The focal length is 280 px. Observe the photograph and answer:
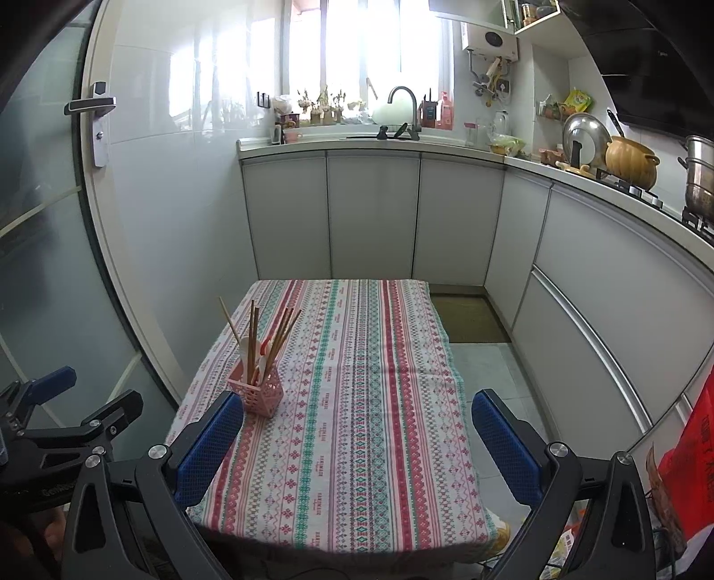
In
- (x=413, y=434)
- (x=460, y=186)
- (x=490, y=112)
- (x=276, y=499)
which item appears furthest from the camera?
(x=490, y=112)

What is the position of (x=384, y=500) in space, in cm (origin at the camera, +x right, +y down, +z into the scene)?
(4.2, 30.6, 37.4)

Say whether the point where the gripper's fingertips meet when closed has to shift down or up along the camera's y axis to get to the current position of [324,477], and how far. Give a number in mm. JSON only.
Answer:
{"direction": "down", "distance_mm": 243}

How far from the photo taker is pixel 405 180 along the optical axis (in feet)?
3.603

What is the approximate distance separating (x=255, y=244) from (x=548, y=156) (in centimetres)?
165.6

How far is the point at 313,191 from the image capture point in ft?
3.736

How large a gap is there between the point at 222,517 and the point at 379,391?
403 millimetres

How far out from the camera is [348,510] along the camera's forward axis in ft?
1.182

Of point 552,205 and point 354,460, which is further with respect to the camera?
point 552,205

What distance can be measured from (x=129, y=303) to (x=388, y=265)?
3.740ft

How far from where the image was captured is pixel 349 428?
49.1 centimetres

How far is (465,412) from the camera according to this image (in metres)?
0.520

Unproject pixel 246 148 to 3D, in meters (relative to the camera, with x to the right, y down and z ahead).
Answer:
(-0.525, -0.769, 1.032)

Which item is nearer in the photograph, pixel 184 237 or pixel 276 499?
pixel 276 499

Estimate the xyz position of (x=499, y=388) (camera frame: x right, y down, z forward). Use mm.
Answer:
(548, 290, 946)

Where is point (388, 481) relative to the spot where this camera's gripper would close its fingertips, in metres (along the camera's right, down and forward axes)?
(0.049, 0.247, 0.274)

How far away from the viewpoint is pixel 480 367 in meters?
1.039

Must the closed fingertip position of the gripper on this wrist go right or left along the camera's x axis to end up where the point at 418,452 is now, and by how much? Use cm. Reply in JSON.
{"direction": "right", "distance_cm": 10.7}

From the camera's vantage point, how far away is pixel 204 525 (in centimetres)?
30.4

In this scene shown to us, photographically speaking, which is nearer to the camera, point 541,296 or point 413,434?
point 413,434

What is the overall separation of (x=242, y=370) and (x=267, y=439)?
0.466ft

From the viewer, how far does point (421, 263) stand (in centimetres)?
133.6

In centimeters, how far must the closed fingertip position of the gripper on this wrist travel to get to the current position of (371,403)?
43.4

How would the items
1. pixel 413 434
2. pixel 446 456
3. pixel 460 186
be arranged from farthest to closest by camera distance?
pixel 460 186, pixel 413 434, pixel 446 456

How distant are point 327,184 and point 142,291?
912mm

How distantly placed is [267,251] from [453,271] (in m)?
0.963

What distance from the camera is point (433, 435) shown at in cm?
47.3
